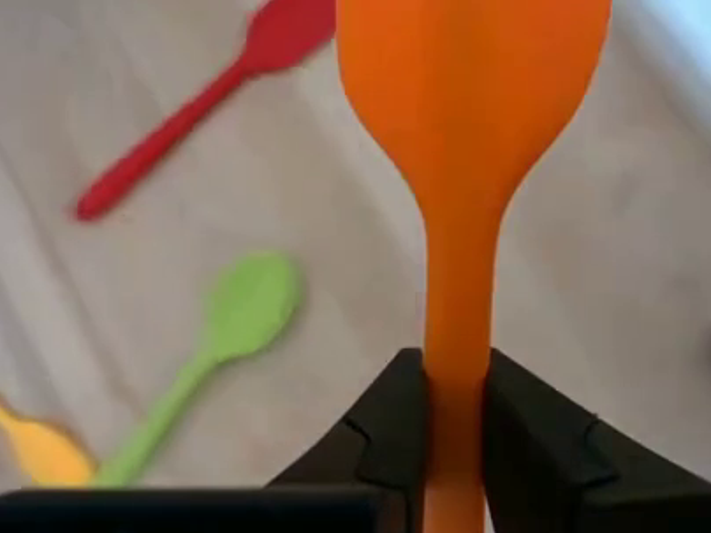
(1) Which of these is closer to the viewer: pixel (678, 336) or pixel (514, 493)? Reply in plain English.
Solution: When pixel (678, 336) and pixel (514, 493) are compared by distance to the camera, the closer is pixel (514, 493).
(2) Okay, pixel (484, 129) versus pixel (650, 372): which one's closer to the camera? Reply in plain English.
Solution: Of pixel (484, 129) and pixel (650, 372), the shallower in depth is pixel (484, 129).
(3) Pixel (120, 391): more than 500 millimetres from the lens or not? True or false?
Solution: False.
